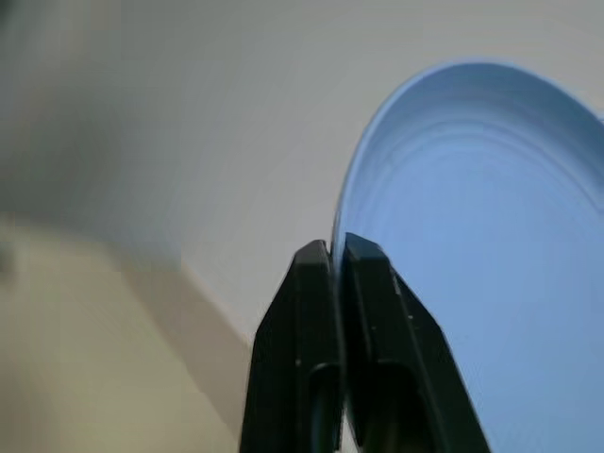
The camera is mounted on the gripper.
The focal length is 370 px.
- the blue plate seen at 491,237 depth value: 14 cm
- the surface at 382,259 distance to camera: 8 cm
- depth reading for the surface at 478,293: 13 cm
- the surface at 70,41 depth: 88 cm
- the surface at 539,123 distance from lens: 16 cm
